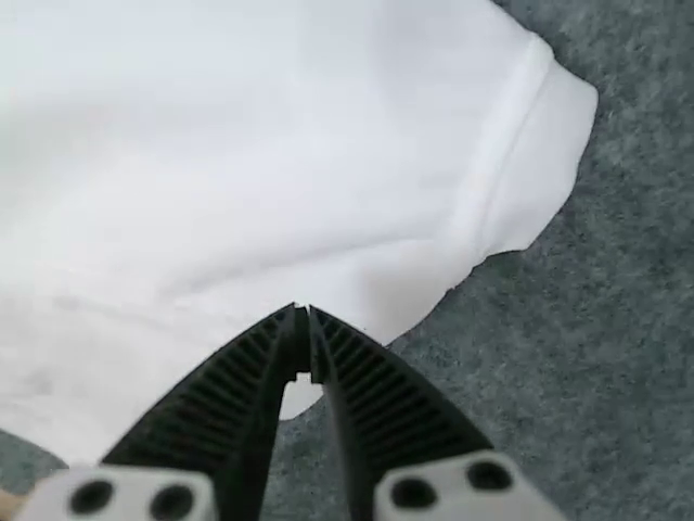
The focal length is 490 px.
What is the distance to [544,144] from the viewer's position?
12.4 centimetres

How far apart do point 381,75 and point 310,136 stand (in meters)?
0.026

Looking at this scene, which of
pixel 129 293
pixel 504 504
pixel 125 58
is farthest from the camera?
pixel 129 293

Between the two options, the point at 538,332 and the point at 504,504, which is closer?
the point at 504,504

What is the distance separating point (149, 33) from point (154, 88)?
0.014m

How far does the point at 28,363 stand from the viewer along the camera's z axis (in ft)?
0.594

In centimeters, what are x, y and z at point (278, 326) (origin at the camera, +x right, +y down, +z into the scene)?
(-1.5, 1.7, 11.7)

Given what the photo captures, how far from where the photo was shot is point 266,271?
0.524 ft

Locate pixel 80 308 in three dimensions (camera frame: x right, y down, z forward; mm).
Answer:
(-90, 19, 171)

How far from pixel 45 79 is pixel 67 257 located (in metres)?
0.056

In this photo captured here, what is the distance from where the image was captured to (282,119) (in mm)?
141

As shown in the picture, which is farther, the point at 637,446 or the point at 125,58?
the point at 637,446

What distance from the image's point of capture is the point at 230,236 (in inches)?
6.09

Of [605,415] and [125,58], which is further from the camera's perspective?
[605,415]

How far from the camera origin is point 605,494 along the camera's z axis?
0.204m

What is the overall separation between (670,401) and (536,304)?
0.229 feet

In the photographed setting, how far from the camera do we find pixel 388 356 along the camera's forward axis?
10.7 centimetres

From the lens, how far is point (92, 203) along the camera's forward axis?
155mm

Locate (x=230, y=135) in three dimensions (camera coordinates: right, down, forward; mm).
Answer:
(-32, -35, 145)

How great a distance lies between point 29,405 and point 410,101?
0.179 meters

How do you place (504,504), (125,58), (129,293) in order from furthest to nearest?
(129,293), (125,58), (504,504)

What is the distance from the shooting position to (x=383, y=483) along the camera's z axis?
74 millimetres

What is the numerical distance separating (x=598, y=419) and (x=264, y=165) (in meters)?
0.155
